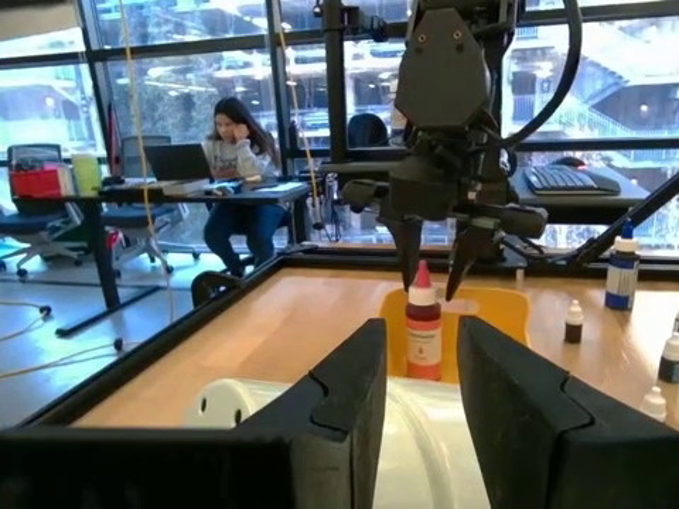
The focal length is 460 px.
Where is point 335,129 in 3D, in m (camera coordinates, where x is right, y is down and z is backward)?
(-0.007, -0.338, -1.242)

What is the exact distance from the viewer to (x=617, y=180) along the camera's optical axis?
135.0 cm

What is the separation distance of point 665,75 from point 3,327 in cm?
432.6

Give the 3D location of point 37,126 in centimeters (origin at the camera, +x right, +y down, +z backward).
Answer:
(-245.8, -104.7, -393.0)

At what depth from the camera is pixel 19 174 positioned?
8.272 ft

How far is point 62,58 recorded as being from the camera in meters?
3.750

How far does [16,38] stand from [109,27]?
75.1cm

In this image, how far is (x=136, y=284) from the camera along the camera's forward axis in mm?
3381

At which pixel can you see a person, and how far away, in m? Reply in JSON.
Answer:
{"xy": [235, 142], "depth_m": 2.796}

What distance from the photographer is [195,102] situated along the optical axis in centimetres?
359.3

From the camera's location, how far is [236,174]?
2.767 metres

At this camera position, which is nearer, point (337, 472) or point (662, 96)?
point (337, 472)

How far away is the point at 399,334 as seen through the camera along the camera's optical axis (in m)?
0.494

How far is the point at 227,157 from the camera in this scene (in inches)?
109.07

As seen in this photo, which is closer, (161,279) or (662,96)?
(662,96)

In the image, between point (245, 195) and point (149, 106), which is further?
point (149, 106)

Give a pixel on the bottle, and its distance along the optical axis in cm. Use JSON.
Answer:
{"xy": [419, 325], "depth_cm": 44.5}

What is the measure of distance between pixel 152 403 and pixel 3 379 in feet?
7.475

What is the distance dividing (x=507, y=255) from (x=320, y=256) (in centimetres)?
35.2
